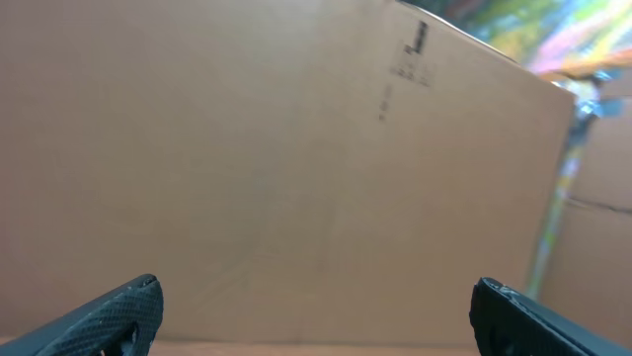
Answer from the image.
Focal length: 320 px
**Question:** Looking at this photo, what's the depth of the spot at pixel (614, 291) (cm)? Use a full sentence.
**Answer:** Relative to the camera, the spot at pixel (614, 291) sits at a depth of 80.6cm.

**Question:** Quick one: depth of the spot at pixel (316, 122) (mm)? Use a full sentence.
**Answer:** From the viewpoint of this photo, the spot at pixel (316, 122) is 636mm away.

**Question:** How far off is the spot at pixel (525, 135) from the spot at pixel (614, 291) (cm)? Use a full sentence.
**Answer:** The distance from the spot at pixel (614, 291) to the spot at pixel (525, 135) is 45.0cm.

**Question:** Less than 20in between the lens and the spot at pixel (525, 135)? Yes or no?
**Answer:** No

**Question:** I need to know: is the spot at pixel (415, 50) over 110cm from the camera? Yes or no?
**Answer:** No

